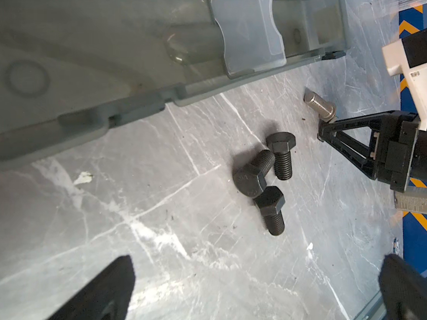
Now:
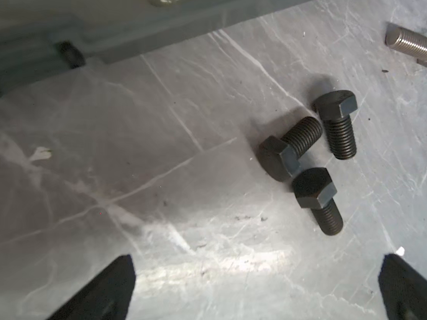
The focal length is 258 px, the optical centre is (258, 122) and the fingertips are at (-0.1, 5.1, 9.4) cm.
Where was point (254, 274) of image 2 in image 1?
[227, 272]
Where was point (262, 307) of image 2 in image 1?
[231, 298]
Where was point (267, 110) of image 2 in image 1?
[239, 144]
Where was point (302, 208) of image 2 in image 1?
[259, 217]
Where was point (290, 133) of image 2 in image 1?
[257, 161]
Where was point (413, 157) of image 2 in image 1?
[317, 178]
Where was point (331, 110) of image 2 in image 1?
[281, 146]
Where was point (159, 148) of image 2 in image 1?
[171, 173]
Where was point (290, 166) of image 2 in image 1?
[261, 184]
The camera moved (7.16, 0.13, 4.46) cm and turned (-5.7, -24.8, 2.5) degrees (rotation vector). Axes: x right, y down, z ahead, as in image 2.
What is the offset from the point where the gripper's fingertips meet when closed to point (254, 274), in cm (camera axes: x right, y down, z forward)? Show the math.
Same point in image 1: (227, 272)
Lens distortion: small
Without the rotation = (227, 272) rotated by (5.7, 24.8, -2.5) degrees = (346, 244)
Parallax in x = 346 - 254 = 92 px
Pixels from centre = 346 - 258 = 88 px
Depth = (focal length * move right - pixels from centre * move ahead) / parallax = (258 * 7.16 - 88 * 4.46) / 92 = (1847.28 - 392.48) / 92 = 1454.8 / 92 = 15.8 cm
Right of the camera: about -0.2 cm
Down from the camera: about 8.7 cm
Offset = (right, down, depth) - fingertips = (-0.2, 8.7, 15.8) - (-0.1, 5.1, 9.4) = (-0.1, 3.6, 6.4) cm
Would closing now pinch that exact spot? no
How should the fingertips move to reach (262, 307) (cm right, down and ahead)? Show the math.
Same point in image 1: (231, 298)
Lens distortion: small
Without the rotation = (231, 298) rotated by (5.7, 24.8, -2.5) degrees = (352, 269)
Parallax in x = 352 - 262 = 90 px
Pixels from centre = 352 - 258 = 94 px
Depth = (focal length * move right - pixels from centre * move ahead) / parallax = (258 * 7.16 - 94 * 4.46) / 90 = (1847.28 - 419.24) / 90 = 1428.04 / 90 = 15.9 cm
Right of the camera: about 0.3 cm
Down from the camera: about 10.6 cm
Offset = (right, down, depth) - fingertips = (0.3, 10.6, 15.9) - (-0.1, 5.1, 9.4) = (0.4, 5.5, 6.5) cm
Would closing now pinch that exact spot? no
